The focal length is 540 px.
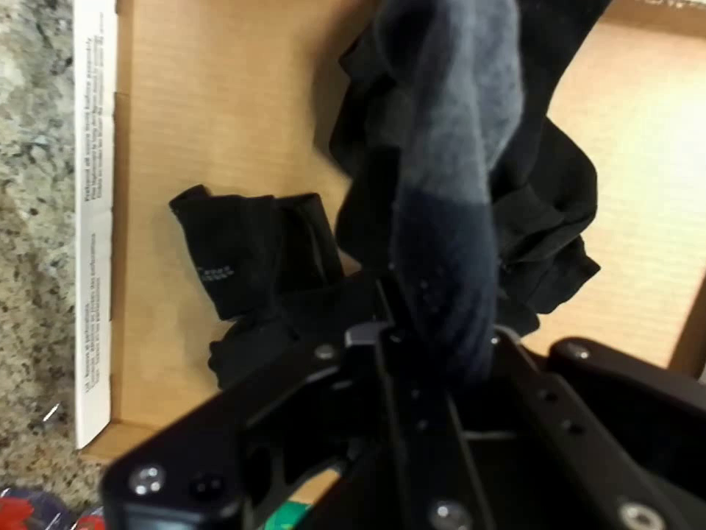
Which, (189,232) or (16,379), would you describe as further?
(16,379)

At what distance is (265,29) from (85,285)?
0.19m

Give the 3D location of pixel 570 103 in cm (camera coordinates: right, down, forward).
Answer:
(12.4, -9.3, 31.7)

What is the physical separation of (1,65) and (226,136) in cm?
14.2

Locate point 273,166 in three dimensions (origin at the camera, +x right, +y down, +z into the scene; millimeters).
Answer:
(-49, -61, 332)

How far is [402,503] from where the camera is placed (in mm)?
72

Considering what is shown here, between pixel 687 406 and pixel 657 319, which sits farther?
pixel 657 319

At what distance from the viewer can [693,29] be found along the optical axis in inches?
12.00

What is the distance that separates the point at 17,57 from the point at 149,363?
21.3 cm

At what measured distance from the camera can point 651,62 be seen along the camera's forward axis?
0.31 m

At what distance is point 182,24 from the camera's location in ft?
1.00

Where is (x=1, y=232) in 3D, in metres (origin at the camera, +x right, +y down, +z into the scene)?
(-0.237, -0.022, 0.350)

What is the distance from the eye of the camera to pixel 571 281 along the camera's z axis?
0.34m

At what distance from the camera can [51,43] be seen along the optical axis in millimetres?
311

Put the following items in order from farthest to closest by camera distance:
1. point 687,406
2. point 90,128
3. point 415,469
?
1. point 90,128
2. point 687,406
3. point 415,469

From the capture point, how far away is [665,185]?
13.08 inches

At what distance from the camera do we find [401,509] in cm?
7.1

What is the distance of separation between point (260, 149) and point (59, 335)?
0.20 metres

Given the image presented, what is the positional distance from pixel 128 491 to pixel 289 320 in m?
0.25

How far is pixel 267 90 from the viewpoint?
0.32 meters

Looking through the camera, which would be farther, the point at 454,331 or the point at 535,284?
the point at 535,284

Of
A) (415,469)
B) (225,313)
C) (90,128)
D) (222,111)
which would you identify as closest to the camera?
(415,469)
